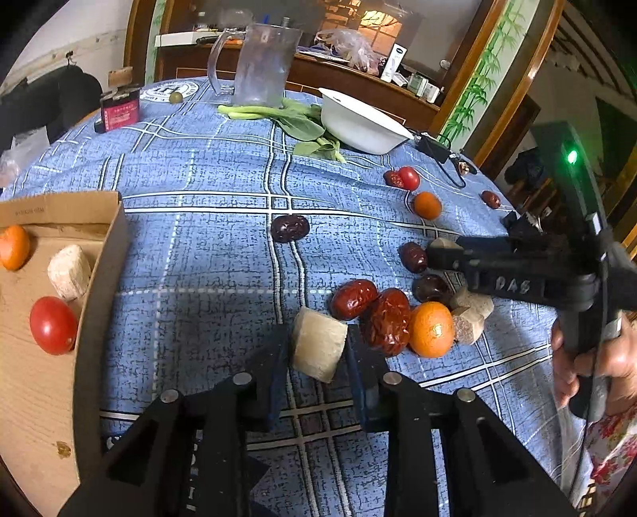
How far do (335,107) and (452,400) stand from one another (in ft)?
1.015

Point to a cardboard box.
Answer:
(100, 255)

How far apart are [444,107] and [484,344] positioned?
2.979ft

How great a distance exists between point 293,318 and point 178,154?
17.0cm

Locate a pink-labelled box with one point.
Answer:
[120,109]

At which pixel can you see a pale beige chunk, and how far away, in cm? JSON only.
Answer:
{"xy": [319, 344], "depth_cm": 10.7}

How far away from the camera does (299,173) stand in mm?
215

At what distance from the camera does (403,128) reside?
1.051ft

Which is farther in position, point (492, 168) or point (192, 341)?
point (492, 168)

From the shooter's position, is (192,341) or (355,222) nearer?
(192,341)

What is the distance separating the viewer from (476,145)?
0.815m

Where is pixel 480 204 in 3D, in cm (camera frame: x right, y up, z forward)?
(30.2, 11.8, 36.8)

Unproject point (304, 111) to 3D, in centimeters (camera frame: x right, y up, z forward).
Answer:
(-1.9, 23.1, 30.9)

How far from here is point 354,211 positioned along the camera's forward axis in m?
0.213

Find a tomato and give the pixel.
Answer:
(53, 325)

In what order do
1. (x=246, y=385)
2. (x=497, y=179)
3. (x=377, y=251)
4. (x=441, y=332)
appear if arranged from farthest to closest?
1. (x=497, y=179)
2. (x=377, y=251)
3. (x=441, y=332)
4. (x=246, y=385)

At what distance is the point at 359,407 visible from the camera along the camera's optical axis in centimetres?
7.3

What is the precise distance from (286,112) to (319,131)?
65 mm

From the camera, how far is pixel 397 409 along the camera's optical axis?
6.4 centimetres

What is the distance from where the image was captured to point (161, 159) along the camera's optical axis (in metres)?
0.167

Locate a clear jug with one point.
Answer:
[261,66]

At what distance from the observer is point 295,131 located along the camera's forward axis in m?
0.282

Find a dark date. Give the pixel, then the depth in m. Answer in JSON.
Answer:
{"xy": [290, 228], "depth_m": 0.162}
